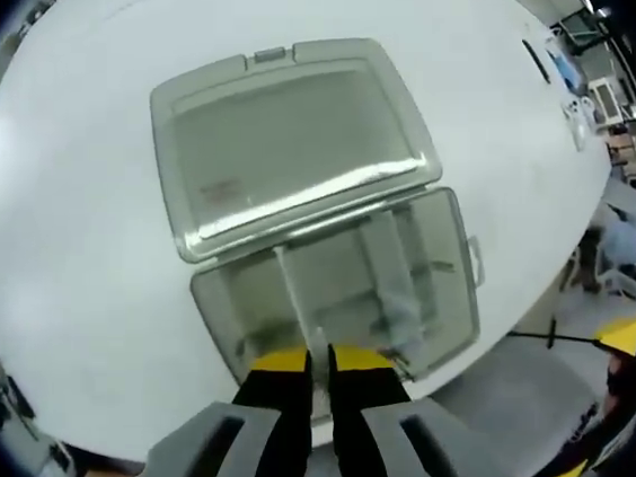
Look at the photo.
Of the surface at (x=324, y=306) and the surface at (x=224, y=259), the camera is farther from the surface at (x=324, y=306).
The distance from the camera to the surface at (x=244, y=353) comes out to 146 mm.
Between the surface at (x=485, y=80) and the surface at (x=184, y=376), the more distant from the lens is the surface at (x=485, y=80).
The surface at (x=356, y=191) is at a depth of 138 mm.
The surface at (x=324, y=188) is at a depth of 138 mm.
